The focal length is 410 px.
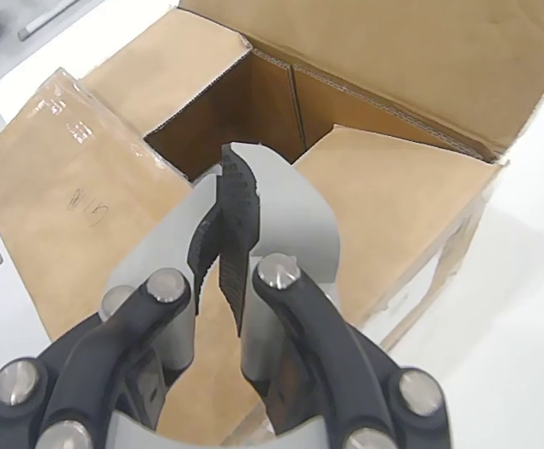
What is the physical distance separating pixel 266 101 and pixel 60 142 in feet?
0.575

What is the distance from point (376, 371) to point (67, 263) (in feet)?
0.695

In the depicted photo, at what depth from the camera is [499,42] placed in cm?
21.0

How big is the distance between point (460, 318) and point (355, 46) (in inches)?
8.86

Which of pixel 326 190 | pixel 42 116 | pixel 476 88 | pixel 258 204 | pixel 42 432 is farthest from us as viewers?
pixel 42 116

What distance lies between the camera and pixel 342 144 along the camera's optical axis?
0.930ft

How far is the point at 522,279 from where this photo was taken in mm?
344

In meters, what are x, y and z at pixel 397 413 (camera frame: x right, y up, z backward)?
(0.020, -0.031, -0.072)

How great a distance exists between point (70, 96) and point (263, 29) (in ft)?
0.522

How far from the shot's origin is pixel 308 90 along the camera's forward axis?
300mm

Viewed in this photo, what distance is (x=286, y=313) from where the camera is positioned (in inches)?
3.26

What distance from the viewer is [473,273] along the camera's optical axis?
0.354 metres

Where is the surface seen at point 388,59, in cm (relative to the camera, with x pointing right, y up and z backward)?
(6.9, 10.0, -24.6)

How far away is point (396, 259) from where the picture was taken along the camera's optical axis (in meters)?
0.208

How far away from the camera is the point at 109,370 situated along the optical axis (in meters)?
0.069

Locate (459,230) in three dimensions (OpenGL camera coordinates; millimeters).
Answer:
(101, -3, -235)

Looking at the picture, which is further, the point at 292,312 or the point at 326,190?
the point at 326,190

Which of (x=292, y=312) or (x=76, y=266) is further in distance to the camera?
(x=76, y=266)

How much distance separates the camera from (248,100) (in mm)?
382

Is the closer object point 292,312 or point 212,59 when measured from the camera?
point 292,312

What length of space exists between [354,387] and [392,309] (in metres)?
0.174

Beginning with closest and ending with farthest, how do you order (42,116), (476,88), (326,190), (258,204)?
1. (258,204)
2. (476,88)
3. (326,190)
4. (42,116)

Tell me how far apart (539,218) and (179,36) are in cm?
34.4
